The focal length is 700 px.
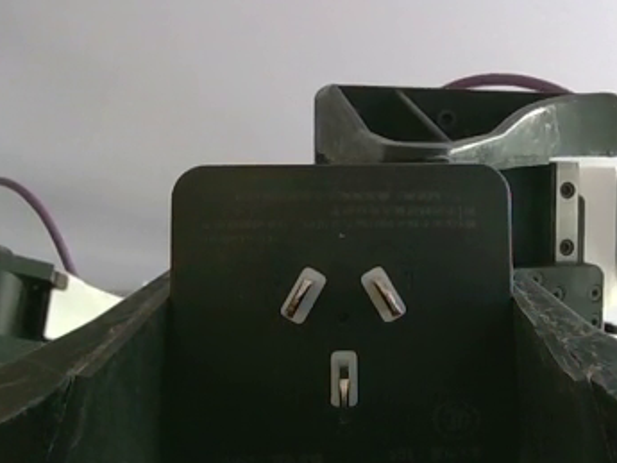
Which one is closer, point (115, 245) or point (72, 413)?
point (72, 413)

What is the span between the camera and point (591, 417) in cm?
8.2

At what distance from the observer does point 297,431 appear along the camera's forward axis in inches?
4.74

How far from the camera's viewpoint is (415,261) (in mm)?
123

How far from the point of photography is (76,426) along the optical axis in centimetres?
9.0

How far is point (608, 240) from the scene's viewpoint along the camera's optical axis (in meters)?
0.257

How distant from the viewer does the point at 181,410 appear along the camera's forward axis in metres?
0.122

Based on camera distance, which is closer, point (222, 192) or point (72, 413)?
point (72, 413)

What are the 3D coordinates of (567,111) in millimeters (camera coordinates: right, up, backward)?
(82, 38, -212)

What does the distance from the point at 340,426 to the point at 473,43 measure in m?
0.698

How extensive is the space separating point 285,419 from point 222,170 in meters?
0.044

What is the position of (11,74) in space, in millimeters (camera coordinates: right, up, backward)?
(-294, 157, -719)

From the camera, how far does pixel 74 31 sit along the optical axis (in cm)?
69.4

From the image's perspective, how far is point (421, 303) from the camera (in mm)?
122

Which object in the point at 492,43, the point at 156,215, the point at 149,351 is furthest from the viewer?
the point at 156,215

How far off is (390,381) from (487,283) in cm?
2.4

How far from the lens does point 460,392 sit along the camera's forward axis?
120 mm

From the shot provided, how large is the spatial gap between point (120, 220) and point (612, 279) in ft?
2.305

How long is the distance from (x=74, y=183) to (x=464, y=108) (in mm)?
681

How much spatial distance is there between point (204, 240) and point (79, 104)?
67.9 centimetres

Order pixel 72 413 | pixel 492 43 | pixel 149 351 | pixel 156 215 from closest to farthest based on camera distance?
1. pixel 72 413
2. pixel 149 351
3. pixel 492 43
4. pixel 156 215

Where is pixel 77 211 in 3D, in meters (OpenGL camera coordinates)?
(-0.271, 0.024, -0.855)

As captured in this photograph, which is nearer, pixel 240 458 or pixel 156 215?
pixel 240 458
